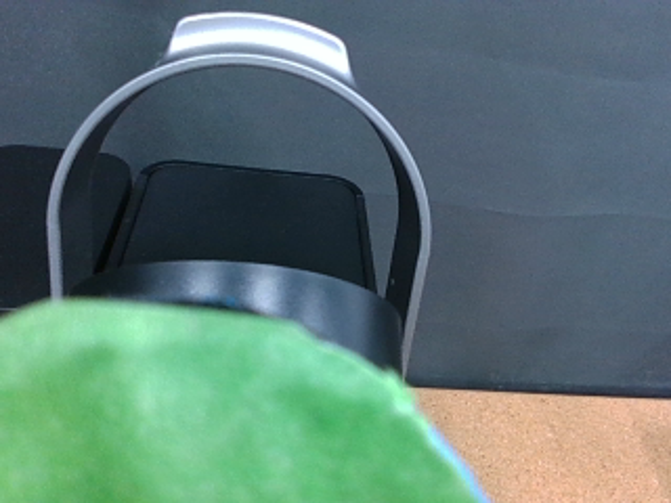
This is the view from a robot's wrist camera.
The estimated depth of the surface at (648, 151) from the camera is 0.555 m.
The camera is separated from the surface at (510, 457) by 0.603 m.
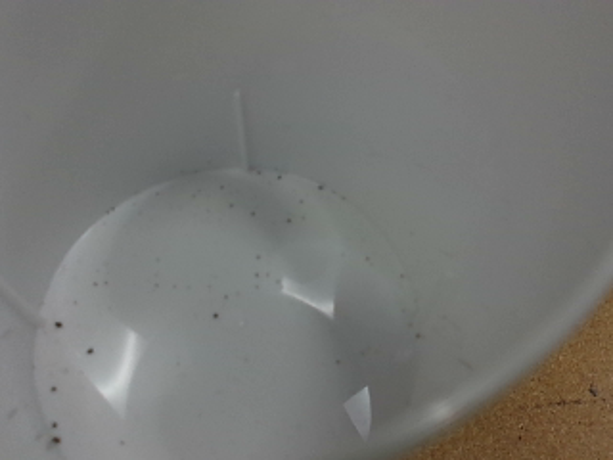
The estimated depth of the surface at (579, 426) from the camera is 0.334 m.
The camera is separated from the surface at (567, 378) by 0.351 m.
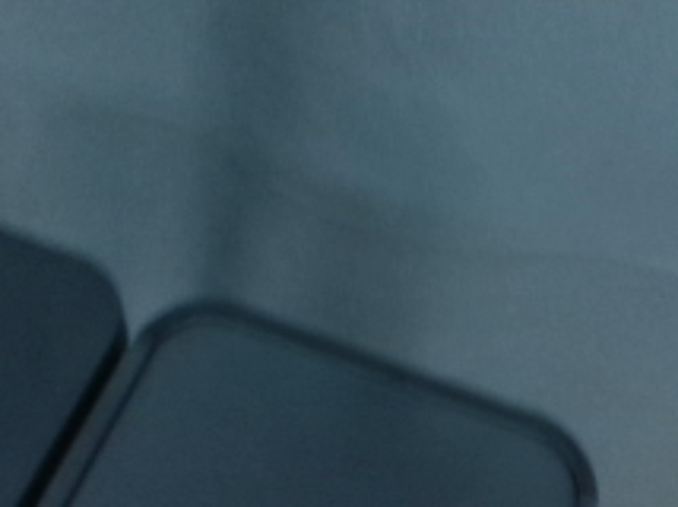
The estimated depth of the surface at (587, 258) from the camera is 0.411 m.
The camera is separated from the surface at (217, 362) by 0.243 m.
